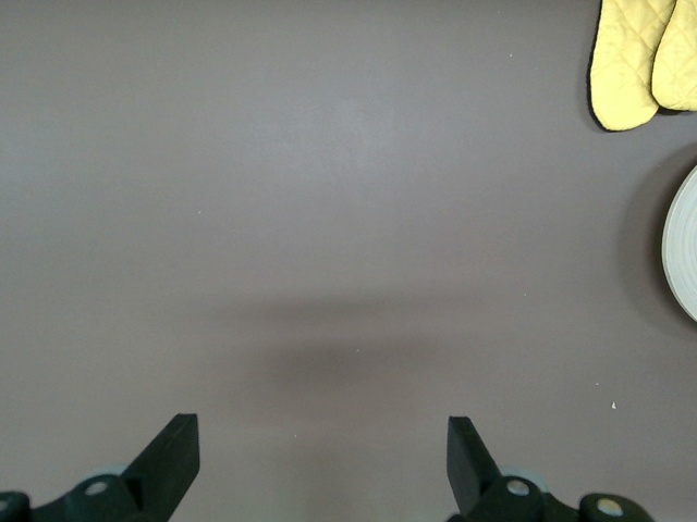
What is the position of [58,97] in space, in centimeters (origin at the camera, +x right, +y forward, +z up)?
(-39.4, 56.2, 22.7)

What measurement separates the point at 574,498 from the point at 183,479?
715 millimetres

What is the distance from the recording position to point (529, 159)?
576 millimetres

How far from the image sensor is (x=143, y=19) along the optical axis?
0.548 metres

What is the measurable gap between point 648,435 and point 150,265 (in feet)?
2.564

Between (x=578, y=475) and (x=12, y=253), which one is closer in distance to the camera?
(x=12, y=253)

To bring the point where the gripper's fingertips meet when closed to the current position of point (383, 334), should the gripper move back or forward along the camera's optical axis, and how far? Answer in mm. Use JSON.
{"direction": "forward", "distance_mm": 445}

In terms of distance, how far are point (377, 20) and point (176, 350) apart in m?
0.535

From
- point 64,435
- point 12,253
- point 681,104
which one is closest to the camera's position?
point 681,104

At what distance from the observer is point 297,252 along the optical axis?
587 mm

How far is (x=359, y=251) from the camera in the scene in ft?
1.938

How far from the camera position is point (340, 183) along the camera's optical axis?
0.578 m

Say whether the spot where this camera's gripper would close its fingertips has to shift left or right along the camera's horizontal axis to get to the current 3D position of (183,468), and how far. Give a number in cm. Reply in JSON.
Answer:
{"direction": "left", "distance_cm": 4.5}

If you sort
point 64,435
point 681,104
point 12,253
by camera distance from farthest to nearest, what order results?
point 64,435
point 12,253
point 681,104

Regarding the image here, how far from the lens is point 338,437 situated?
633 millimetres

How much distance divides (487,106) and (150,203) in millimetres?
479

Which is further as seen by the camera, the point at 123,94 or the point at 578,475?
the point at 578,475

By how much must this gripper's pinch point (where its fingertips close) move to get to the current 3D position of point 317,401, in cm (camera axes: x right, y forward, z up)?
(-4.1, 46.0, -13.9)

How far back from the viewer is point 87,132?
56.9 cm

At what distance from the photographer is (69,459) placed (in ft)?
2.092

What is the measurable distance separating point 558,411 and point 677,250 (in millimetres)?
282

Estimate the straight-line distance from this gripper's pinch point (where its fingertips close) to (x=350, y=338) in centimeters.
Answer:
44.7

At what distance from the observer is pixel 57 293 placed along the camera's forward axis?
0.601 meters

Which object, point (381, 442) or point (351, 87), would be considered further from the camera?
point (381, 442)

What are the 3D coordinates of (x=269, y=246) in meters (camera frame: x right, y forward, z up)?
(-0.115, 0.589, 0.027)

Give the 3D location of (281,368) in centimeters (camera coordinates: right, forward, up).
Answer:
(-10.3, 61.5, -14.9)

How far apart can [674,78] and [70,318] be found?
2.911 feet
